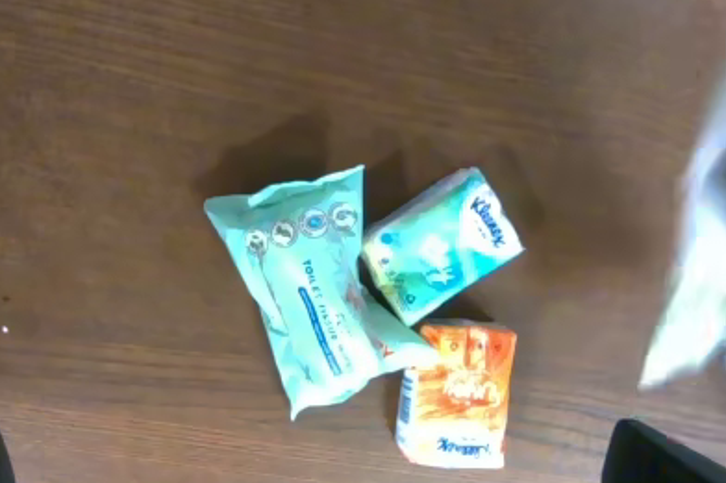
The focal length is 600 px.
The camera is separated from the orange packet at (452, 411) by 12 inches.
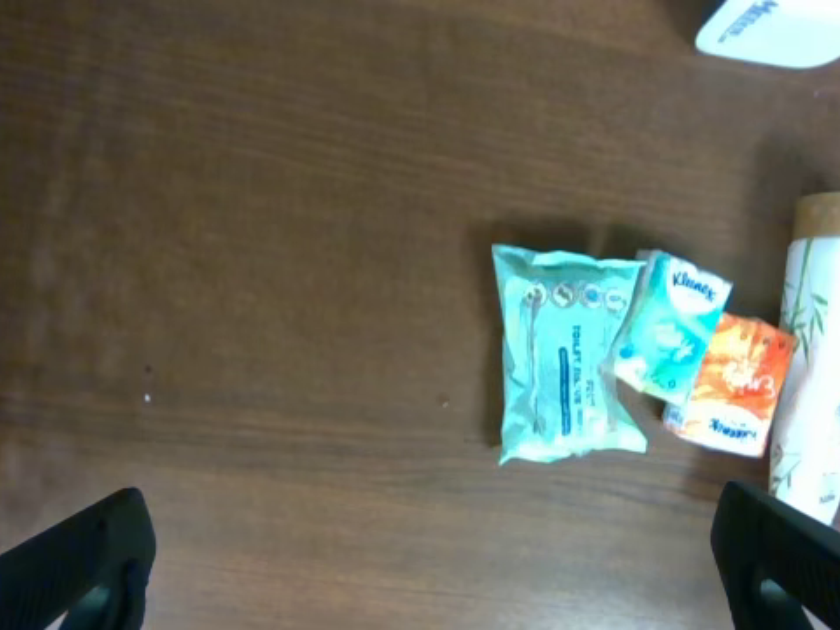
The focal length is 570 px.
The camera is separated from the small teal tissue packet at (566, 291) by 12 inches.
